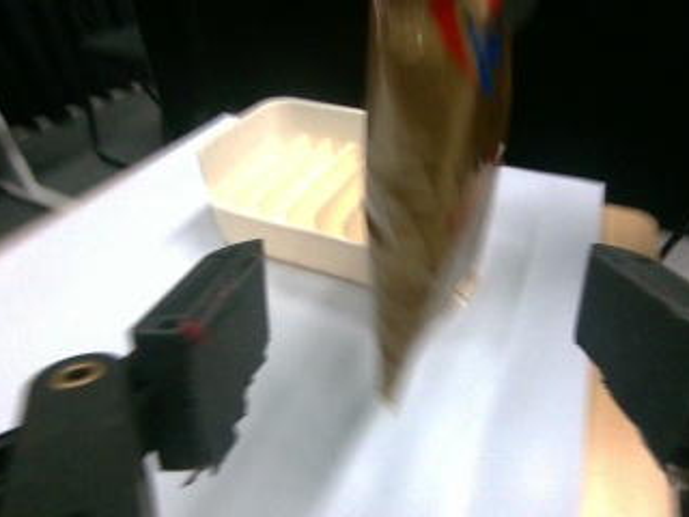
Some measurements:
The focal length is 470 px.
does pixel (636, 149) exceed 400 mm in distance from the camera
Return a boolean.
=> True
Is it the case that the tray at (285, 188) lies farther from the camera than pixel (563, 451)? Return a boolean.
=> True
Is pixel (334, 46) less than 500 mm out from the lens? Return a boolean.
=> False
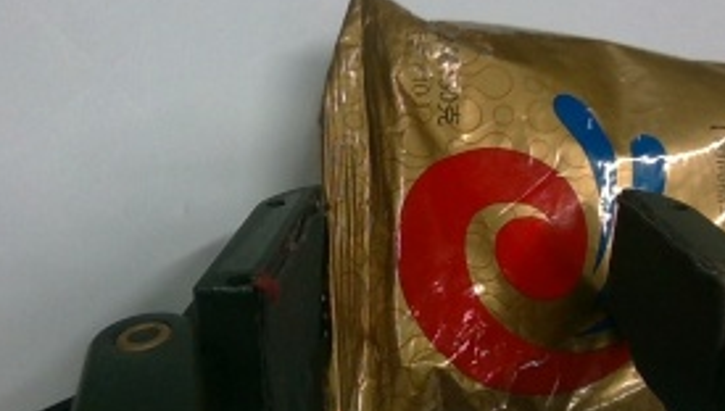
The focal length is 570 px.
does pixel (344, 127) exceed 200 mm in distance from the camera
Return a boolean.
=> False
Is it the case that pixel (43, 32) lies farther from the camera than pixel (330, 106)? Return a boolean.
=> True
Is the packet at (491, 106) less than 50 mm out from the lens? Return a boolean.
=> False
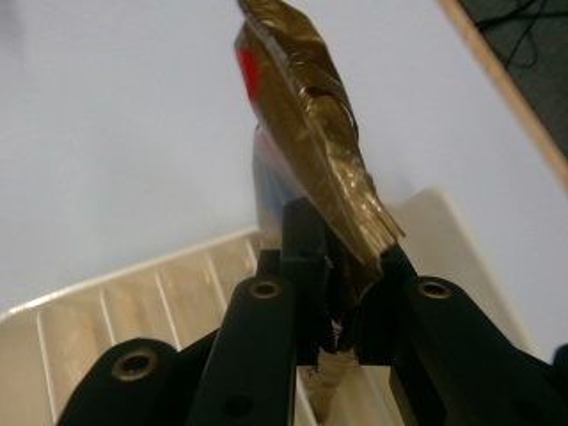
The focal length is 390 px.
does pixel (208, 208) exceed 100 mm in distance from the camera
Return a boolean.
=> True
Is it the case that pixel (542, 148) lies farther from the camera than pixel (535, 71)? Return a boolean.
=> False
Is pixel (2, 64) less than 600 mm out from the lens? Return a boolean.
=> True
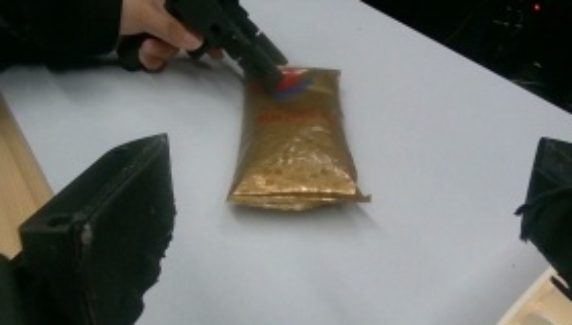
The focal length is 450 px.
does pixel (27, 109) exceed 150 mm in distance from the camera
Return a boolean.
=> True
Is it the case that the packet at (297, 142) lies farther from the camera than pixel (317, 260)? Return a boolean.
=> True
Is pixel (495, 176) less than 800 mm out from the lens? Return a boolean.
=> True
